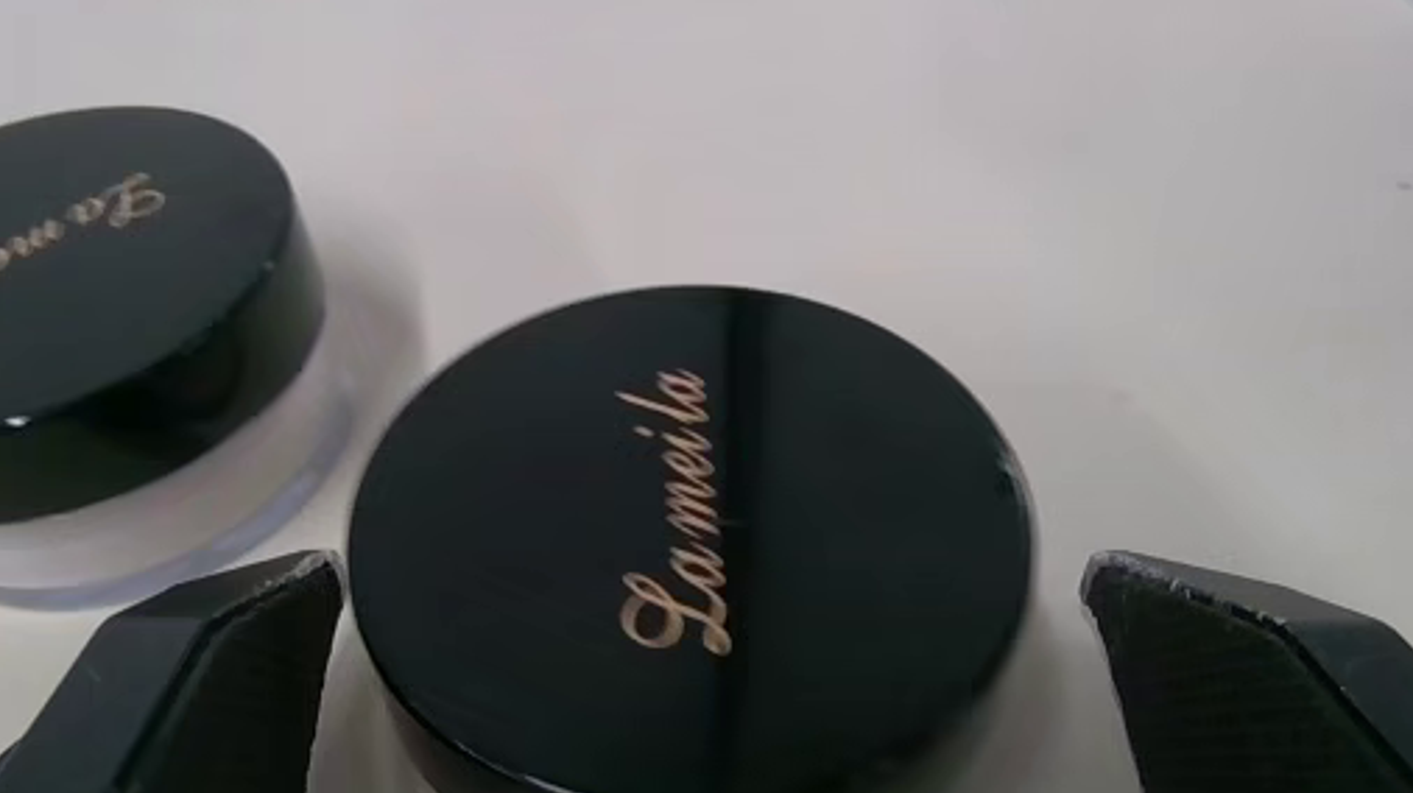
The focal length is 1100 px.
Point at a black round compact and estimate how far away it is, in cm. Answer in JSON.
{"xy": [691, 540], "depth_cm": 8.0}
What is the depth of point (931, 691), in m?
0.07
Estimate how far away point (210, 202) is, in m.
0.11
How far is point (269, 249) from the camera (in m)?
0.10
